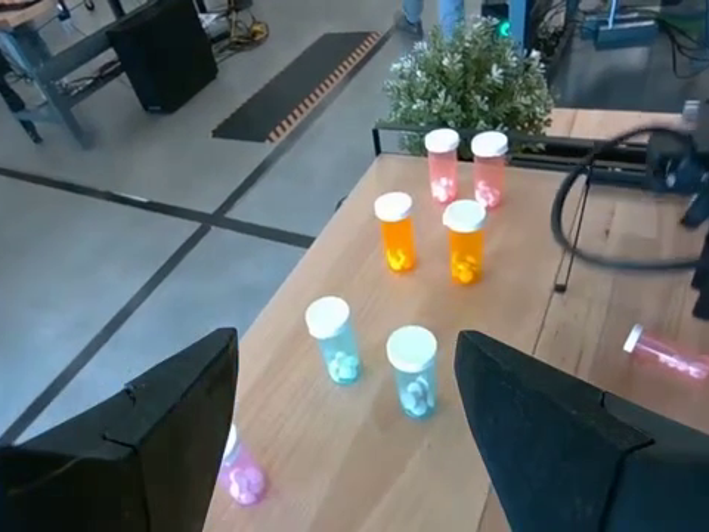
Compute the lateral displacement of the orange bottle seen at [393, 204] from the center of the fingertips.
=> Right by 4.7cm.
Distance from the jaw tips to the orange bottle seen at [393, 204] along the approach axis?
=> About 24.3cm.
